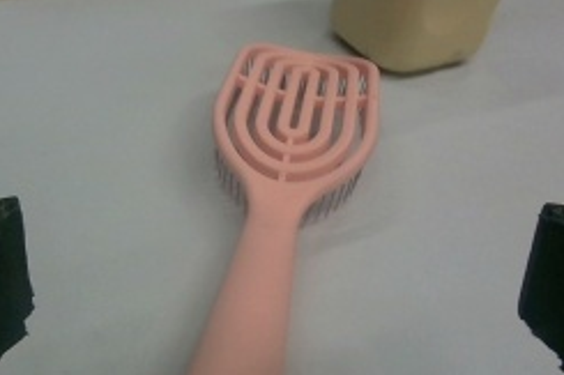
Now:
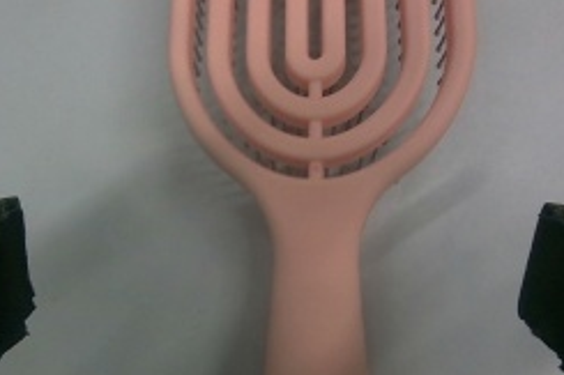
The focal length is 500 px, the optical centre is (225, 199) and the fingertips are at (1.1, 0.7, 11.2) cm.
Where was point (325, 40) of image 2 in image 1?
[299, 123]
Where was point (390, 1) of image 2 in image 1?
[336, 116]
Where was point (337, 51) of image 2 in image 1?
[304, 127]
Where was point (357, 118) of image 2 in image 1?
[310, 158]
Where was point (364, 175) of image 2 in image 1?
[309, 186]
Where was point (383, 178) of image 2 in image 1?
[320, 189]
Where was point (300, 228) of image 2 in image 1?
[267, 201]
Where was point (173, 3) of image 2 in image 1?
[221, 90]
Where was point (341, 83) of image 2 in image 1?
[304, 141]
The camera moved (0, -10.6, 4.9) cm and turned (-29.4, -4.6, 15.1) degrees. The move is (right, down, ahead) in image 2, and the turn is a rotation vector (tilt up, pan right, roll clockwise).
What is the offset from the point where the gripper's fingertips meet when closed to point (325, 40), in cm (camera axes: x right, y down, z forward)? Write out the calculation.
Same point in image 1: (299, 123)
Lens distortion: small
Without the rotation = (299, 123) rotated by (29.4, 4.6, -15.1) degrees = (297, -224)
Disparity in y = -224 - 40 = -264 px
Pixels from centre = -224 - 199 = -423 px
Depth = (focal length × move down - pixels from centre × move ahead) / disparity = (500 × (-10.6) - (-423) × 4.9) / (-264) = (-5300 - (-2072.7)) / (-264) = -3227.3 / (-264) = 12.2 cm
Right of the camera = (x - centre x) × depth / focal length = (325 - 225) × 12.2 / 500 = 2.4 cm
Down from the camera = (y - centre y) × depth / focal length = (40 - 199) × 12.2 / 500 = -3.9 cm
From the fingertips = (right, down, depth) - fingertips = (2.4, -3.9, 12.2) - (1.1, 0.7, 11.2) = (1.3, -4.6, 1.0) cm
Is that point where the fingertips would close? no
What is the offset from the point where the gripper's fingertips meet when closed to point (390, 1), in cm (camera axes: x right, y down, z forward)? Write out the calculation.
Same point in image 1: (336, 116)
Lens distortion: small
Without the rotation = (336, 116) rotated by (29.4, 4.6, -15.1) degrees = (343, -252)
Disparity in y = -252 - 1 = -253 px
Pixels from centre = -252 - 199 = -451 px
Depth = (focal length × move down - pixels from centre × move ahead) / disparity = (500 × (-10.6) - (-451) × 4.9) / (-253) = (-5300 - (-2209.9)) / (-253) = -3090.1 / (-253) = 12.2 cm
Right of the camera = (x - centre x) × depth / focal length = (390 - 225) × 12.2 / 500 = 4.0 cm
Down from the camera = (y - centre y) × depth / focal length = (1 - 199) × 12.2 / 500 = -4.8 cm
From the fingertips = (right, down, depth) - fingertips = (4.0, -4.8, 12.2) - (1.1, 0.7, 11.2) = (2.9, -5.5, 1.0) cm
Is that point where the fingertips would close? no
